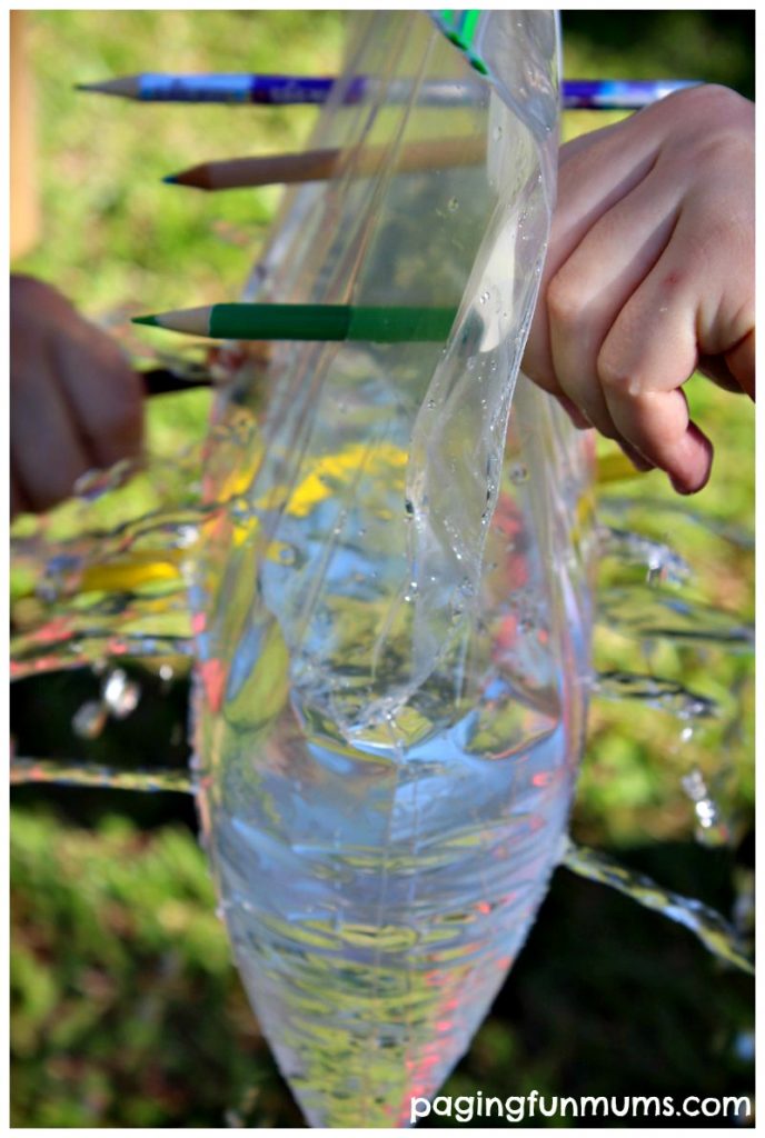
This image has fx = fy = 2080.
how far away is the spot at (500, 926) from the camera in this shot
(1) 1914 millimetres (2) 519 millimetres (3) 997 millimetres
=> (2) 519 millimetres
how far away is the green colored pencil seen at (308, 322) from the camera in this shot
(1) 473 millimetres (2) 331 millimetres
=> (1) 473 millimetres
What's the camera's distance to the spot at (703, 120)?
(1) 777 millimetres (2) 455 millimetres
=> (2) 455 millimetres
